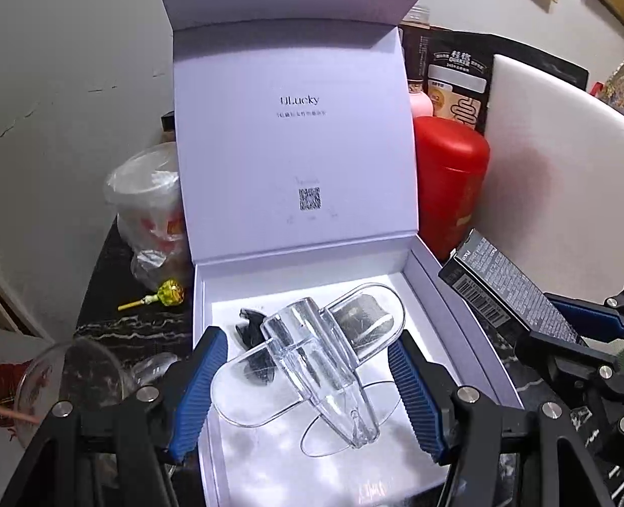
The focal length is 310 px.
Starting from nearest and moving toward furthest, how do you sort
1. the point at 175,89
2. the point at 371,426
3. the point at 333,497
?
the point at 371,426, the point at 333,497, the point at 175,89

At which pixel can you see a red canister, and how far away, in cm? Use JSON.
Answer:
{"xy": [450, 183], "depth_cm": 28.4}

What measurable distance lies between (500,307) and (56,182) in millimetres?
609

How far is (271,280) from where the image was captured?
0.989ft

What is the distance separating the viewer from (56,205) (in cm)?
41.5

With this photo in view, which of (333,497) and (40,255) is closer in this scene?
(333,497)

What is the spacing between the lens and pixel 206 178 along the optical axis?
0.828 feet

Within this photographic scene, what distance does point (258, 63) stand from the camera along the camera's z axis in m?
0.237

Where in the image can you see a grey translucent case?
(367, 315)

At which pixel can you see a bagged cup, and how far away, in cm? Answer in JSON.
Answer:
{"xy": [150, 203], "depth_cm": 24.4}

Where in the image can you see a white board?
(583, 213)

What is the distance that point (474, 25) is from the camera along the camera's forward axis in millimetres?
361

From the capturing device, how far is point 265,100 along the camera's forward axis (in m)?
0.247

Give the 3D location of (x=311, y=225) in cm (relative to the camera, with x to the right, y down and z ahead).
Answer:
(0.0, -2.5, 28.2)

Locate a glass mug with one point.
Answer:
(69, 380)

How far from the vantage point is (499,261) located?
0.132 m

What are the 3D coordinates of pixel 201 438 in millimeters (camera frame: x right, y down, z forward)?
(-68, 116, 160)

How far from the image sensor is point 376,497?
0.174 meters

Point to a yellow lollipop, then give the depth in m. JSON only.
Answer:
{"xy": [165, 294], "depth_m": 0.288}

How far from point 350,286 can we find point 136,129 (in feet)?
1.239

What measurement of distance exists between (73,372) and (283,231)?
208 mm

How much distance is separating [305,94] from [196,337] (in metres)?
0.224

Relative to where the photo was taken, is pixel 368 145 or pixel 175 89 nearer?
pixel 175 89
